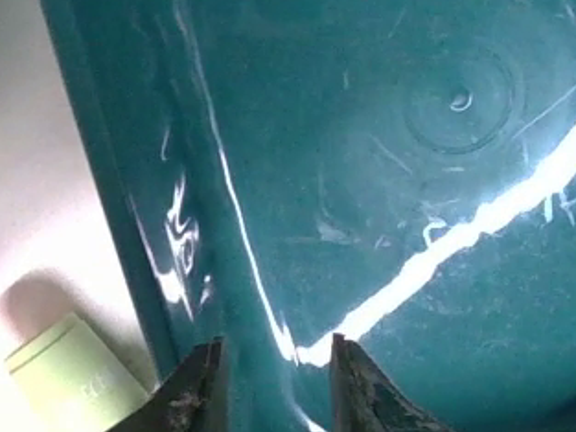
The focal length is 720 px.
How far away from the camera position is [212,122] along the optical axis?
190 millimetres

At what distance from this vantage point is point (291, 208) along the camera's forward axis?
199 mm

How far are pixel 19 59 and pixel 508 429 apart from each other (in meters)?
0.178

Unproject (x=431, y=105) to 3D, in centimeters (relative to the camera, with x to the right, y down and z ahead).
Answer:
(3.7, -2.9, 19.3)

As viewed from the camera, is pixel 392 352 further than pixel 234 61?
Yes

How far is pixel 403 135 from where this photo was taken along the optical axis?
7.67 inches

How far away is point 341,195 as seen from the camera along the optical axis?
0.654ft

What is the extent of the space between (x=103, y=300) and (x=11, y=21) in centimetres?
8.1

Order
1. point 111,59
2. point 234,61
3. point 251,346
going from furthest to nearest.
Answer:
point 251,346 > point 234,61 > point 111,59

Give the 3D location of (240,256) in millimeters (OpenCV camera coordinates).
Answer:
(-14, 11, 201)

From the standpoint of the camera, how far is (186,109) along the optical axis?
0.612 ft

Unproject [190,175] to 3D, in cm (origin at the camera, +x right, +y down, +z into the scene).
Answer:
(-2.6, -1.1, 18.9)

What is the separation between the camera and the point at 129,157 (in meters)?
0.140

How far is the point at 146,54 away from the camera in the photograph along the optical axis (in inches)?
6.76

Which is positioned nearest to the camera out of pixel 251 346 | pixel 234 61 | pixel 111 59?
pixel 111 59

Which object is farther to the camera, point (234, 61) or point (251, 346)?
point (251, 346)

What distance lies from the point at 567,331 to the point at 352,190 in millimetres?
78

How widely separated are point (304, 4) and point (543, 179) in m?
0.080

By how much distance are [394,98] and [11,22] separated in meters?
0.101

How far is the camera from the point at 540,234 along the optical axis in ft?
0.673

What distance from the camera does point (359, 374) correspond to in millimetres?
121

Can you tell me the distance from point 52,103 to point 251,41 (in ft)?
0.182

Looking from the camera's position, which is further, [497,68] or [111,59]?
[497,68]
